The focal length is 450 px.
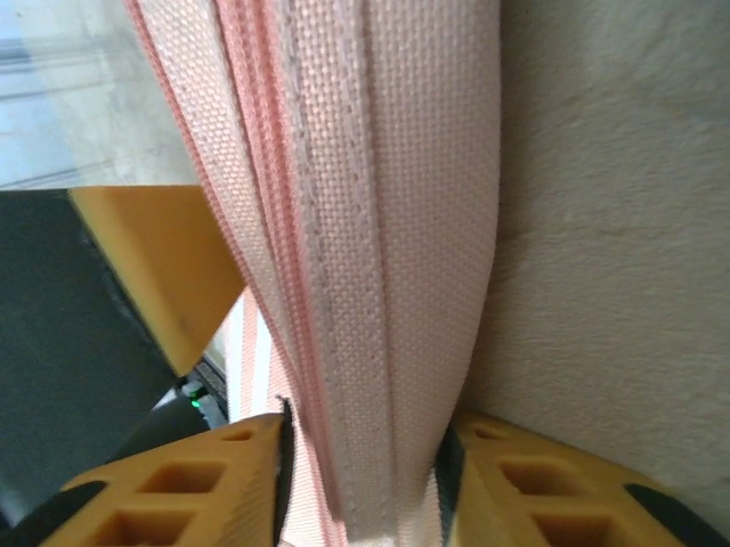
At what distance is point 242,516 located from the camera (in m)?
0.063

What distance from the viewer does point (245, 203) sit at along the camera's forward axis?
6.1 centimetres

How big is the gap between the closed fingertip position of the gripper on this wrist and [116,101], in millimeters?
201

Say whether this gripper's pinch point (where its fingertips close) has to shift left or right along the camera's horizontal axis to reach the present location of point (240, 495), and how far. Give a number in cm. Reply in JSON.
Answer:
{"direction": "left", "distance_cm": 1.8}

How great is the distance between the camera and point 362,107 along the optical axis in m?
0.049

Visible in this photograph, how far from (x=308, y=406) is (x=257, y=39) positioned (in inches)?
2.09

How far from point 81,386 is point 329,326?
0.045 meters

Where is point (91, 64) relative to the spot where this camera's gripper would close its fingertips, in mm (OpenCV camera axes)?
(-135, -136, 127)

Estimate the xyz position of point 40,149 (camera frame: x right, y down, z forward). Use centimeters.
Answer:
(-31.0, -11.7, 42.9)

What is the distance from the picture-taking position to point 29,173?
430 mm

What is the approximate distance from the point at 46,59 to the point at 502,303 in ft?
1.232

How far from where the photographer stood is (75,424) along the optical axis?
7.5cm

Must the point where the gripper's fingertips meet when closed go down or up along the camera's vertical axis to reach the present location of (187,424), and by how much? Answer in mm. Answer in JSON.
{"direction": "down", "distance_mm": 50}

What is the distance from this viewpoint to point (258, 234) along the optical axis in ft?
0.204

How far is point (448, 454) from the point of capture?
8.4 centimetres

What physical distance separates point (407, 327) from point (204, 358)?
9.34 inches

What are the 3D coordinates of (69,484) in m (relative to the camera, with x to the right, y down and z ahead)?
(-0.042, 0.031, 0.063)

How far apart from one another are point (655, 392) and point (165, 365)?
0.077 m

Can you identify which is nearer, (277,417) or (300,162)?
(300,162)

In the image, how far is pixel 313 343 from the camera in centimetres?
6.6

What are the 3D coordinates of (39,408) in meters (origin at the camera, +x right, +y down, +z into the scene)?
(-0.052, 0.022, 0.072)

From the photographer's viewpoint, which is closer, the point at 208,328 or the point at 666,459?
the point at 666,459

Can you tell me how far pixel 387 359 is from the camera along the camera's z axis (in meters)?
0.065

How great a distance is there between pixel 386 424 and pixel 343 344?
0.016 m
